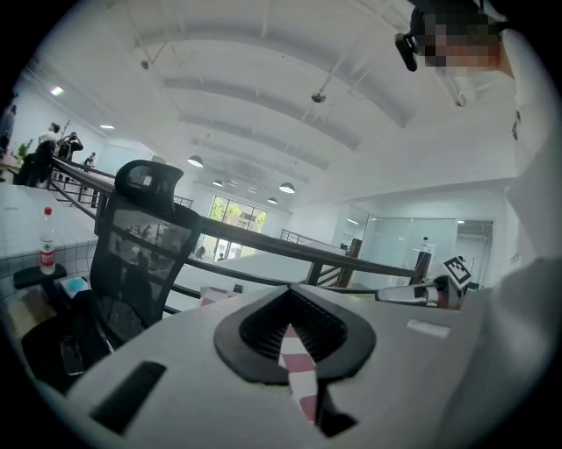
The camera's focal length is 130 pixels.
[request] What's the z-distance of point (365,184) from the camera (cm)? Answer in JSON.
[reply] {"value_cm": 274.4}
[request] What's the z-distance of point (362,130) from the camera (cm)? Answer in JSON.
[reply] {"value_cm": 262.5}
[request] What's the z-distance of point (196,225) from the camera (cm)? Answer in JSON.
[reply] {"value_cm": 42.4}
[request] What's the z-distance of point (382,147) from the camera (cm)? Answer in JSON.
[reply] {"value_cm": 237.4}
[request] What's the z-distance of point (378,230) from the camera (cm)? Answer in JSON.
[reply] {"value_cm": 413.9}
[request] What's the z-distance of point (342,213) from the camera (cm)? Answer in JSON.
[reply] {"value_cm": 382.2}
